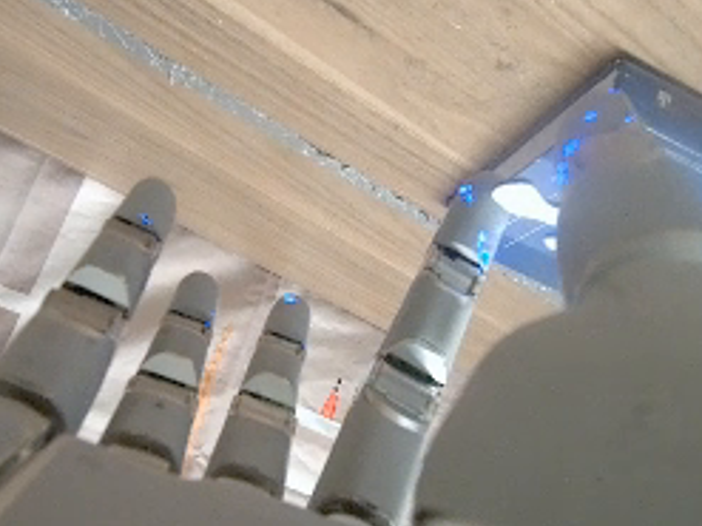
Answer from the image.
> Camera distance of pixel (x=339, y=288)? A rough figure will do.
639 mm.
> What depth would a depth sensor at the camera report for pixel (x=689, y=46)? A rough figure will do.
248 mm.
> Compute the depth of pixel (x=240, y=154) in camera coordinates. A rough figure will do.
446 mm.
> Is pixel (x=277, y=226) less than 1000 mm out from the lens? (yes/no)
Yes.
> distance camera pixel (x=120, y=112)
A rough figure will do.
448 mm.
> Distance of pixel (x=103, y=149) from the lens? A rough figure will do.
518 mm.
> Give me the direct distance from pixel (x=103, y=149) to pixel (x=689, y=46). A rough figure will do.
423 mm.
